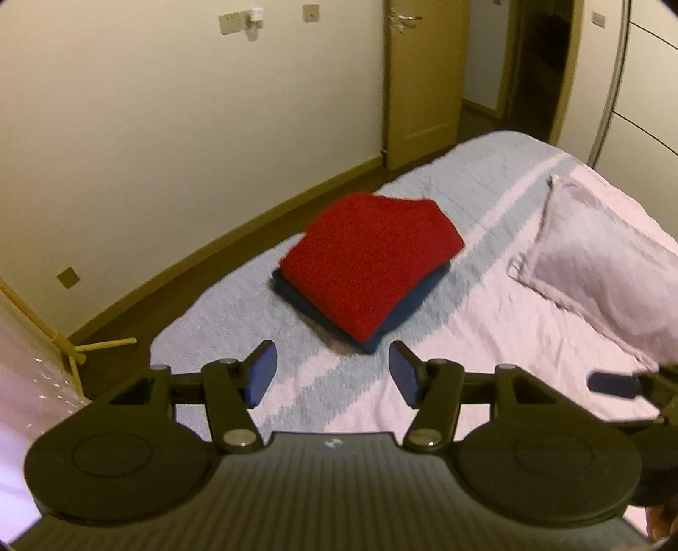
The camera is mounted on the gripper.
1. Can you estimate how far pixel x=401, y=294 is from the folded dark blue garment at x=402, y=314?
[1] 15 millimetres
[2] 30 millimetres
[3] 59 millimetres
3
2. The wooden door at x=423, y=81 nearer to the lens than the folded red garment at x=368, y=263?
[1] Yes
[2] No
2
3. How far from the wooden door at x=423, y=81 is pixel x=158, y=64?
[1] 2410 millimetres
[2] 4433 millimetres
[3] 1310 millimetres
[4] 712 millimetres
3
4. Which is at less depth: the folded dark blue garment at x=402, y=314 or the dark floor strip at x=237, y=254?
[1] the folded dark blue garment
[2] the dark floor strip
1
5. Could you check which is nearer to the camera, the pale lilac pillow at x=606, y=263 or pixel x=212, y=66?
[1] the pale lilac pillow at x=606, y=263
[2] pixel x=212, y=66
1
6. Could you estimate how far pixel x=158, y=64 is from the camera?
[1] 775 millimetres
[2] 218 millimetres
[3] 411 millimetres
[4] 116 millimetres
1
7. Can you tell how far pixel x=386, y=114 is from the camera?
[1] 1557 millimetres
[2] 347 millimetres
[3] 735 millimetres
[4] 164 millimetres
1
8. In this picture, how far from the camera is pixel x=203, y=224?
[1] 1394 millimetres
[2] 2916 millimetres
1
